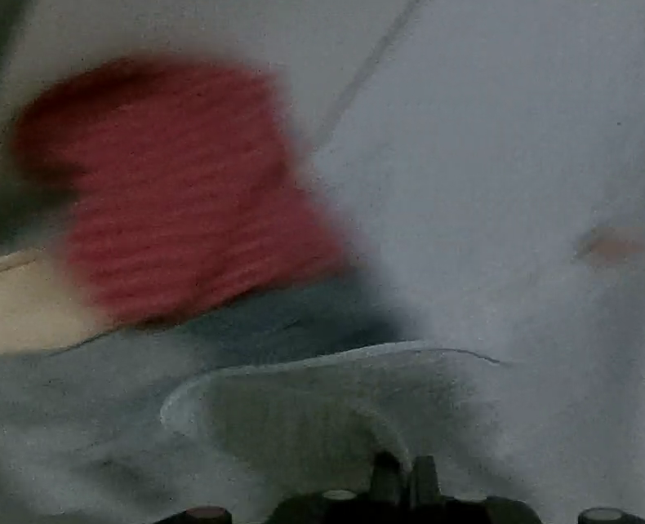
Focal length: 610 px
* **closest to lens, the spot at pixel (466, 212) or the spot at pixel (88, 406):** spot at pixel (88, 406)
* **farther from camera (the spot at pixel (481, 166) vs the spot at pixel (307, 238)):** spot at pixel (481, 166)
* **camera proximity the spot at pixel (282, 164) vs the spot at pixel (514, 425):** spot at pixel (282, 164)
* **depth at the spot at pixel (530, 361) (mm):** 580
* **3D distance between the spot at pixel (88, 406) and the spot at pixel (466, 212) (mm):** 423
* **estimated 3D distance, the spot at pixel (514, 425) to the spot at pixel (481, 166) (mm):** 273
